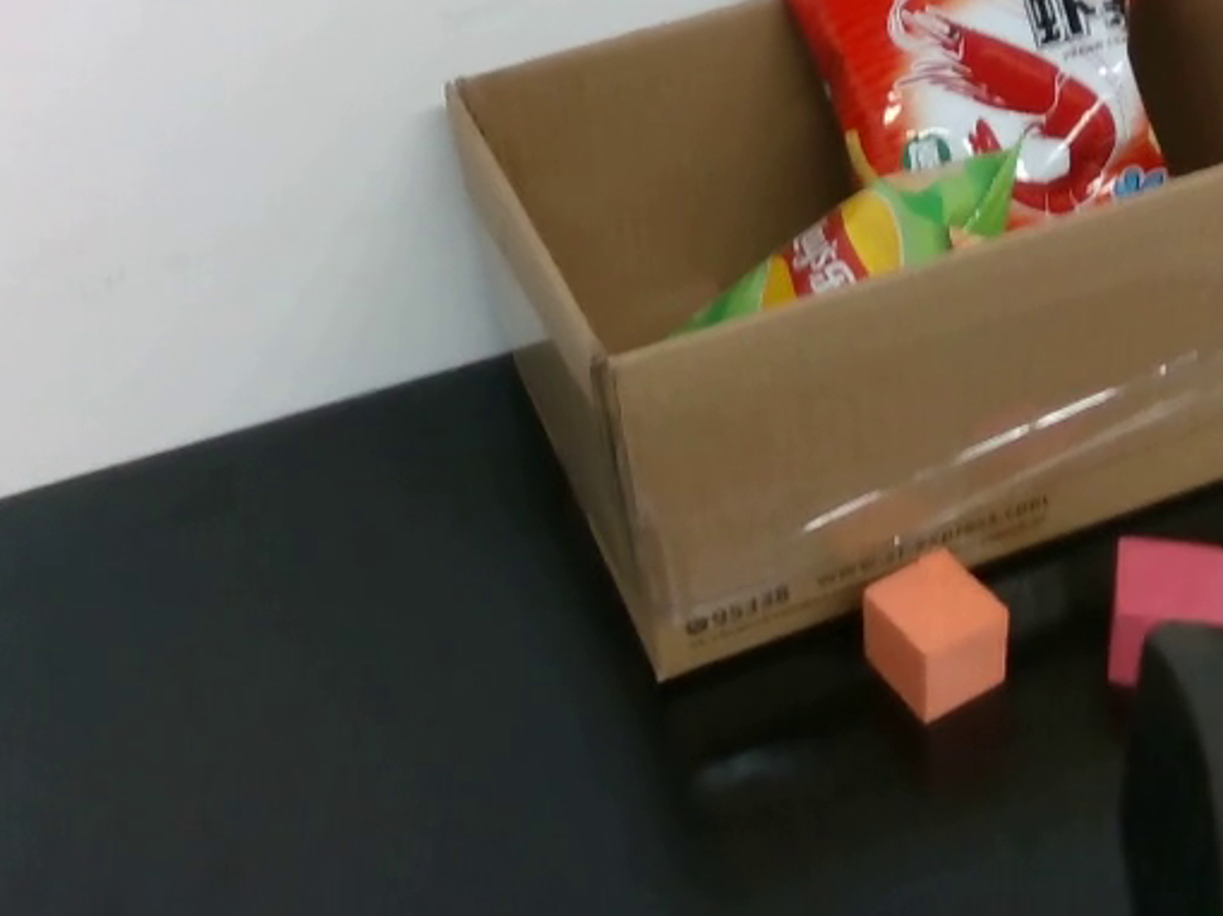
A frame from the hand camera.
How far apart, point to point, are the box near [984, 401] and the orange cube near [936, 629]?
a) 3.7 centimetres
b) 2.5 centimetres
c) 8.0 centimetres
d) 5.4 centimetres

c

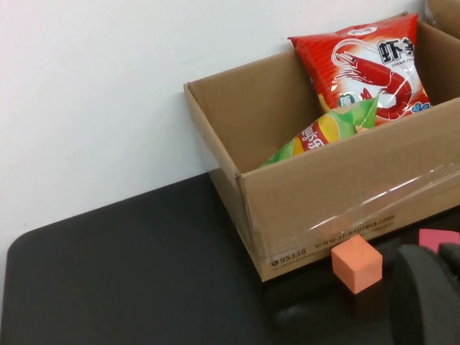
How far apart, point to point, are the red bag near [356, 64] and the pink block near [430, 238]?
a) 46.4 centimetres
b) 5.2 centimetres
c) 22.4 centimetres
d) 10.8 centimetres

c

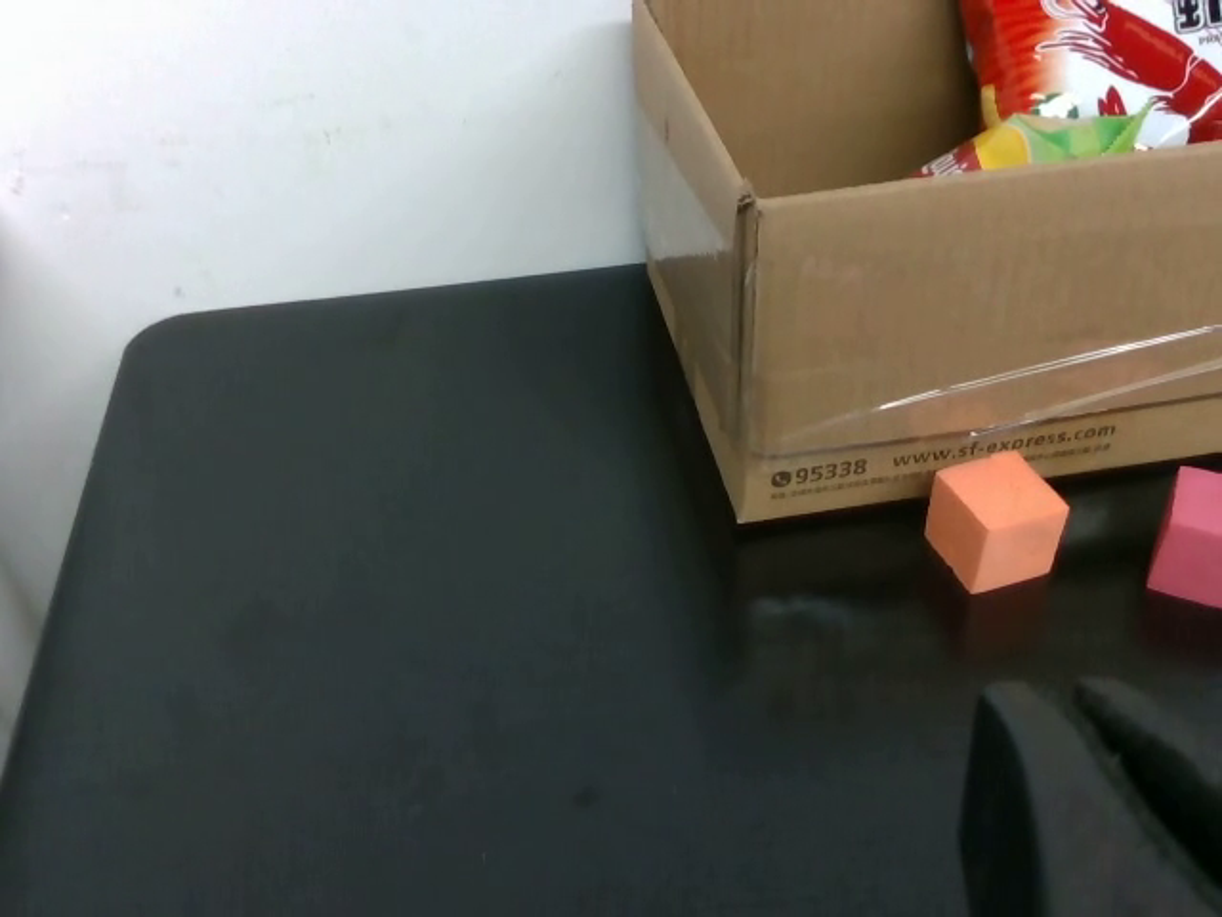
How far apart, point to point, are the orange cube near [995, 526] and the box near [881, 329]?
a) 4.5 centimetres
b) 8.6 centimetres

b

